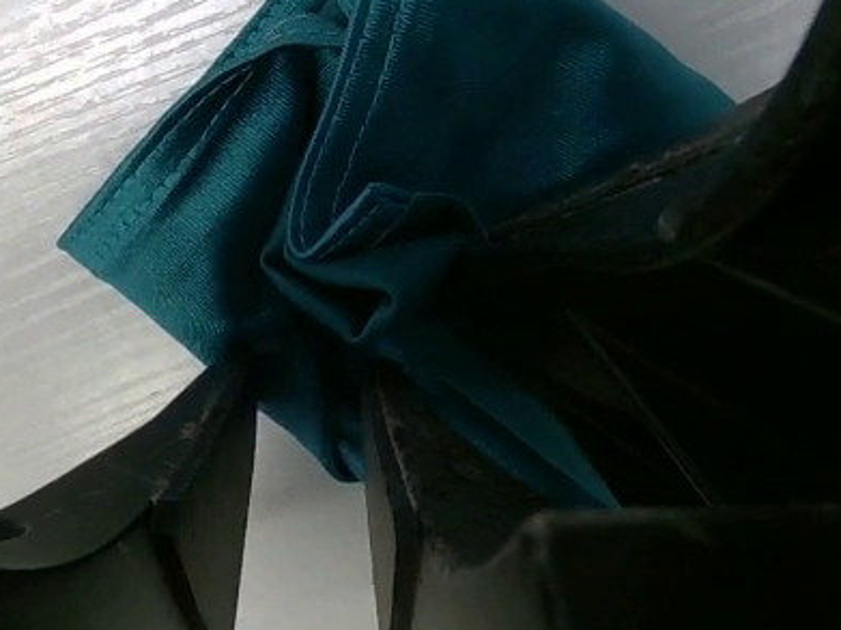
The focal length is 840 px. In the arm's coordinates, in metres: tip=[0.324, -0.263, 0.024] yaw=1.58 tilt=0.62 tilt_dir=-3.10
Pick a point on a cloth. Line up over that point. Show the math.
Cloth: pixel (426, 84)
Spot straight below the gripper: (306, 370)
Gap right in the picture: about 0.019 m
Gap up in the picture: about 0.050 m
Picture right, in the arm's axes = (cos(yaw), sin(yaw)) = (cos(1.58), sin(1.58)) = (-0.009, 1.000)
Picture up, in the arm's axes = (-sin(yaw), cos(yaw)) = (-1.000, -0.009)
Move = gap right * picture right + gap up * picture up = 0.019 * (-0.009, 1.000) + 0.050 * (-1.000, -0.009) = (-0.050, 0.019) m
Goal = tip + move = (0.324, -0.263) + (-0.050, 0.019) = (0.274, -0.244) m
Distance to move = sqrt((-0.050)^2 + 0.019^2) = 0.053 m
Lined up to begin with (within 0.02 m)? 0.053 >= 0.02, so no
